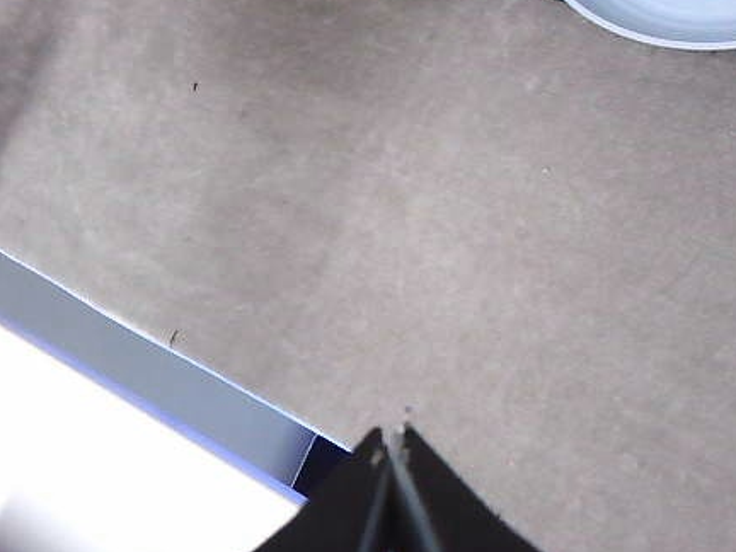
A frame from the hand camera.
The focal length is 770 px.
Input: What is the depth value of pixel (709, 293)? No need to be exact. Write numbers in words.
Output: Three hundred forty-six millimetres.
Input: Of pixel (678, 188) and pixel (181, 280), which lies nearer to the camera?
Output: Pixel (678, 188).
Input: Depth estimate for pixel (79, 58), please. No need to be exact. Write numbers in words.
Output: Five hundred forty-one millimetres.
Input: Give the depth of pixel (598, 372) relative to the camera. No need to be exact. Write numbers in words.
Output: Three hundred fifty-nine millimetres.
